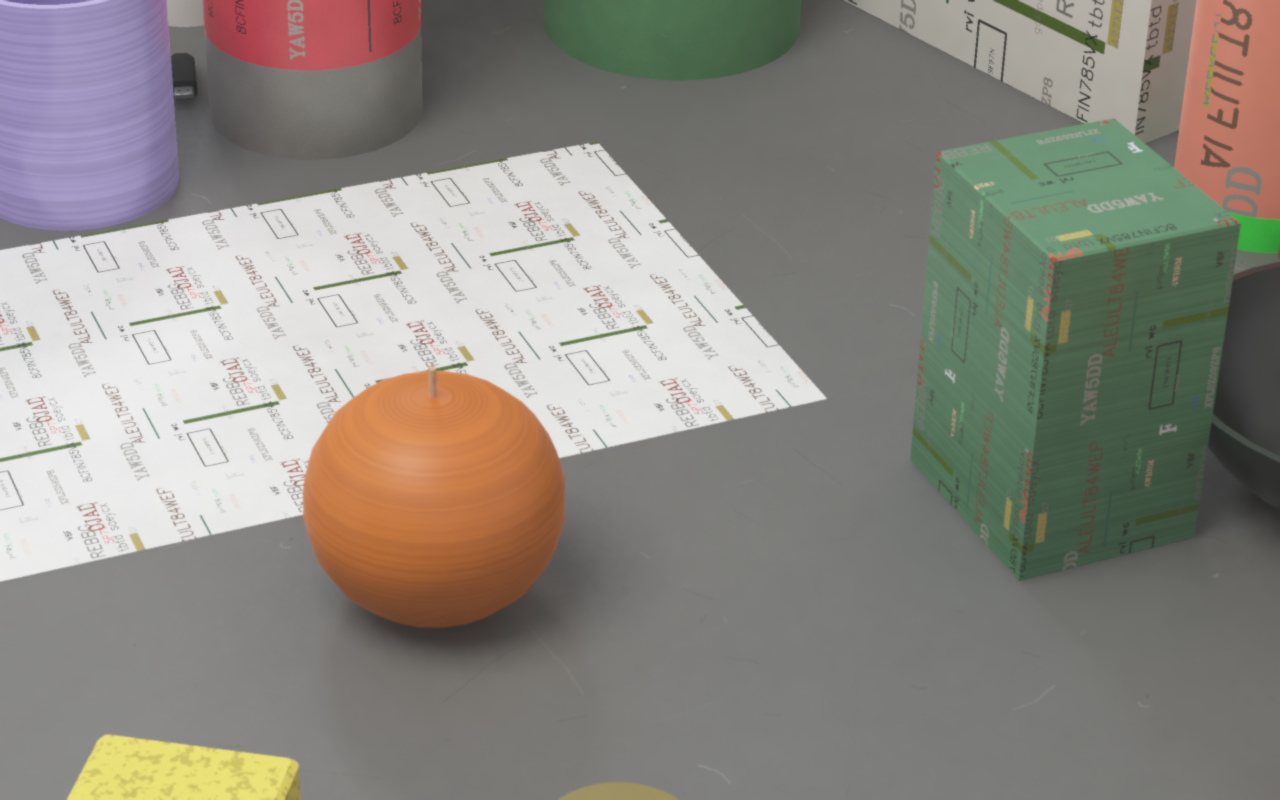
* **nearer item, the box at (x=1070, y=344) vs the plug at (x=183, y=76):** The box.
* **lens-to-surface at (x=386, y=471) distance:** 88.7 centimeters.
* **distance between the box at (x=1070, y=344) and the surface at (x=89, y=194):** 41.2 centimeters.
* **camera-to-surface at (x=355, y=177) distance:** 118.0 centimeters.
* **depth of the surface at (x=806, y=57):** 128.1 centimeters.
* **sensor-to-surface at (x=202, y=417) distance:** 102.9 centimeters.
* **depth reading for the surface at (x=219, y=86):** 119.5 centimeters.
